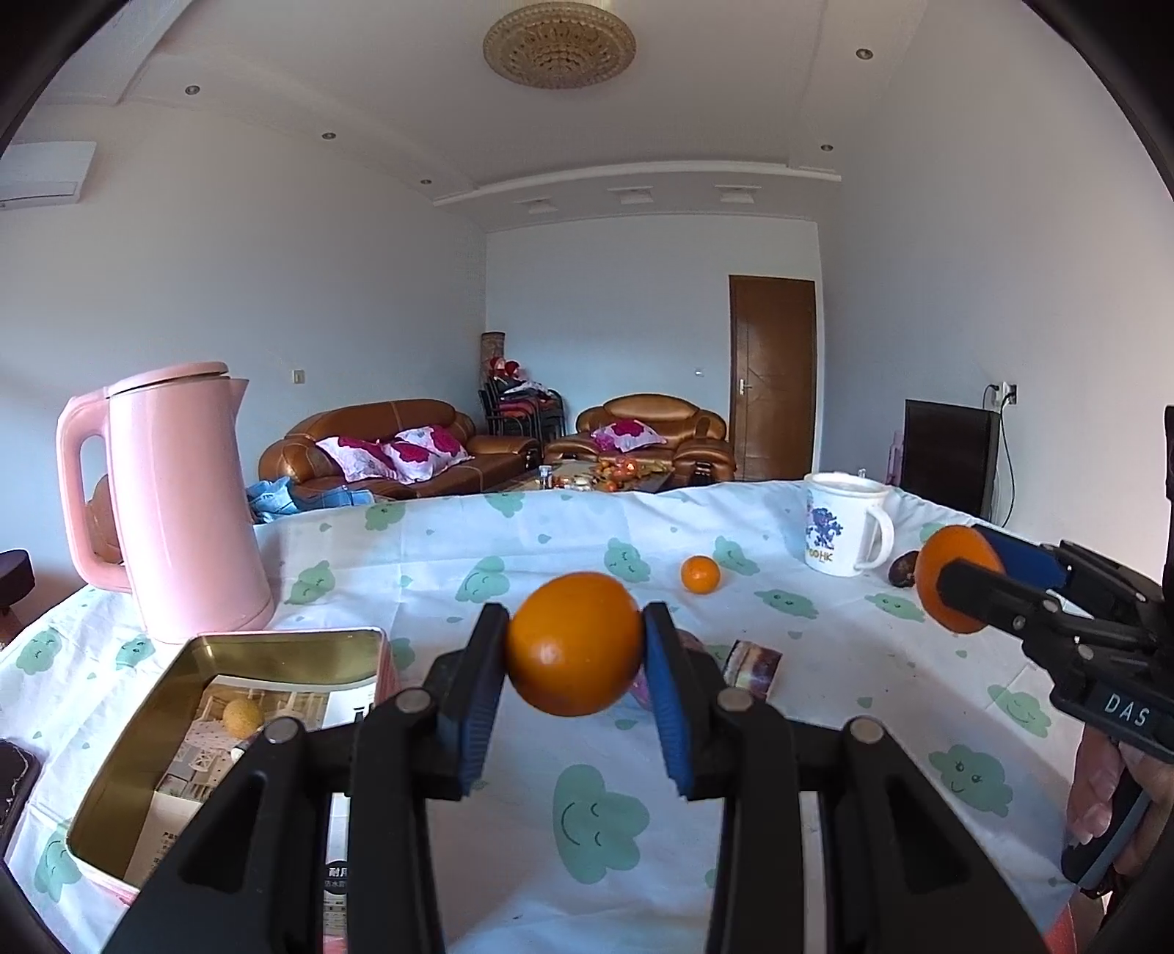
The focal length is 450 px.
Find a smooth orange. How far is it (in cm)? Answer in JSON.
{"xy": [577, 634], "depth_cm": 10.1}
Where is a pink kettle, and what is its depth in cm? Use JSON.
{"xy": [193, 571], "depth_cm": 25.5}
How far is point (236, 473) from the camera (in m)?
0.301
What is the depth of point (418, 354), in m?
3.656
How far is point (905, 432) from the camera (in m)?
1.680
